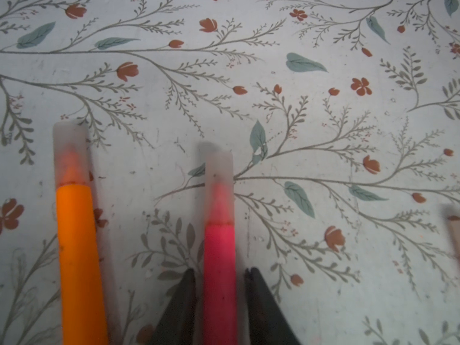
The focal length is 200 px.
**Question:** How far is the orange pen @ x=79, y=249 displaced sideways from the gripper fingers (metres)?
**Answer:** left 0.063m

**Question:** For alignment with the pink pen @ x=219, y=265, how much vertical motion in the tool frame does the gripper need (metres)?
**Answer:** up 0.009m

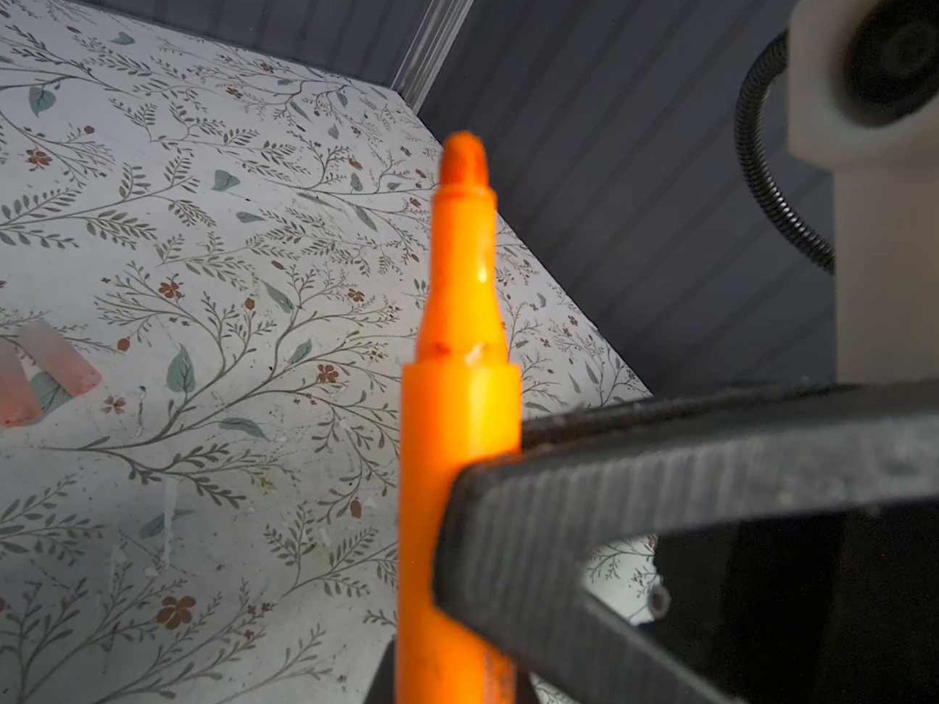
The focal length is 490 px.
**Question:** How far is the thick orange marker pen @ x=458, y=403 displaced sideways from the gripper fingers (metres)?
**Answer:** right 0.002m

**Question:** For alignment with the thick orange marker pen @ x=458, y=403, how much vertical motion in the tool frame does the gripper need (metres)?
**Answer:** up 0.062m

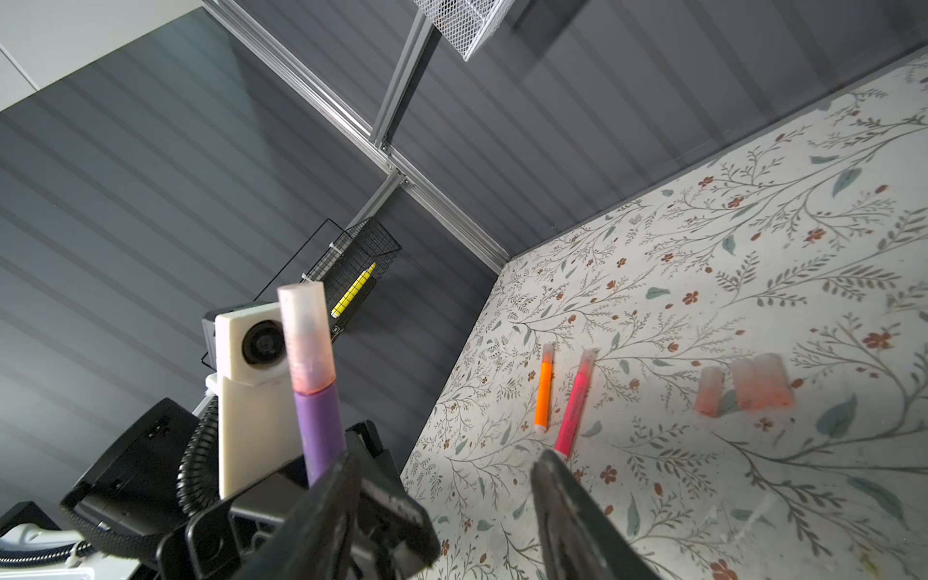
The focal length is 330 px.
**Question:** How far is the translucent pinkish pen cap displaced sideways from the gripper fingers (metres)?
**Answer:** left 0.048m

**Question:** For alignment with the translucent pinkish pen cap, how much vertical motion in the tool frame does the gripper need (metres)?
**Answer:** up 0.019m

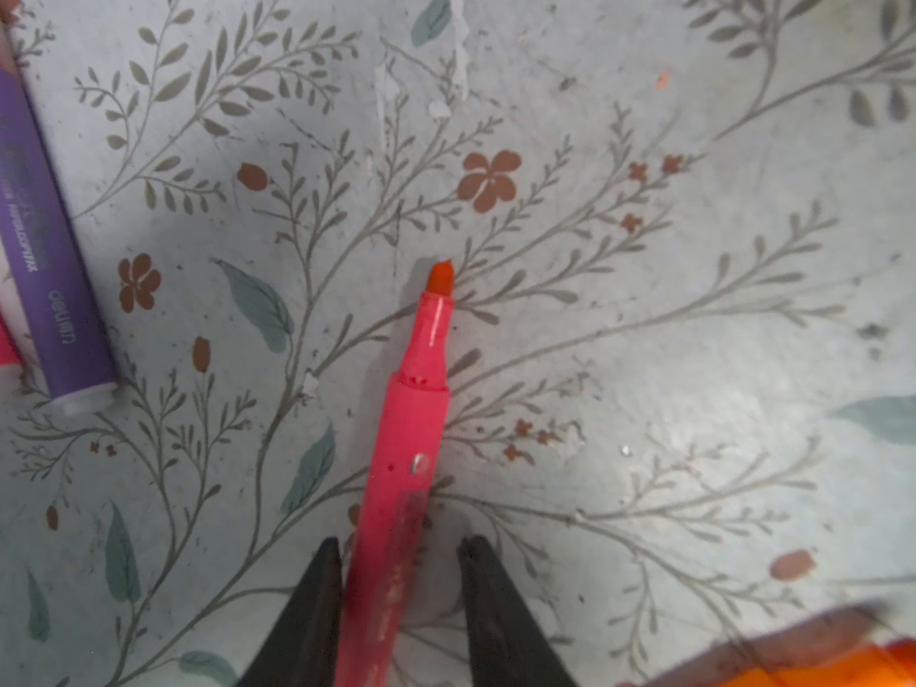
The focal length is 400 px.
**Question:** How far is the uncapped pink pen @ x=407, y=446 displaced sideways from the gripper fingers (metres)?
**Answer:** right 0.002m

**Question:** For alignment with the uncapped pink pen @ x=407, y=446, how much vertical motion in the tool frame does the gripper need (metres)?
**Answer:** up 0.028m

